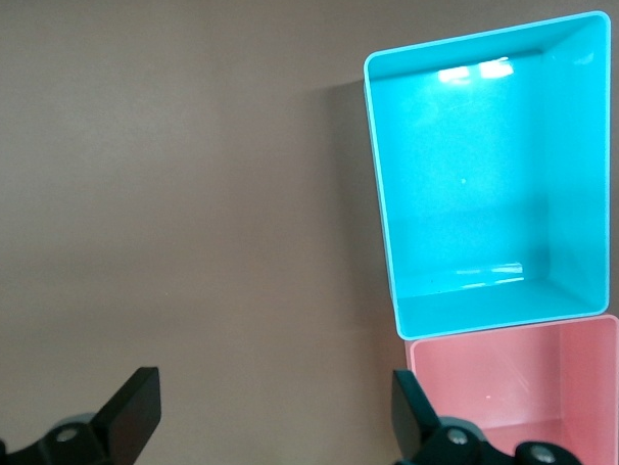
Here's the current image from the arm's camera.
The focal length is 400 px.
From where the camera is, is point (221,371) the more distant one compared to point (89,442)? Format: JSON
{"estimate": true}
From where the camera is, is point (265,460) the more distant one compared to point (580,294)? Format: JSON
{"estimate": true}
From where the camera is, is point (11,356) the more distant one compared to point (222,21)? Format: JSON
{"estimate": true}
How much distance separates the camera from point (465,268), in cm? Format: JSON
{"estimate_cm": 54.9}
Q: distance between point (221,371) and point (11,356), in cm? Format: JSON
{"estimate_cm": 32.4}
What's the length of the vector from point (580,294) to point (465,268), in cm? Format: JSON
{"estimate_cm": 13.7}
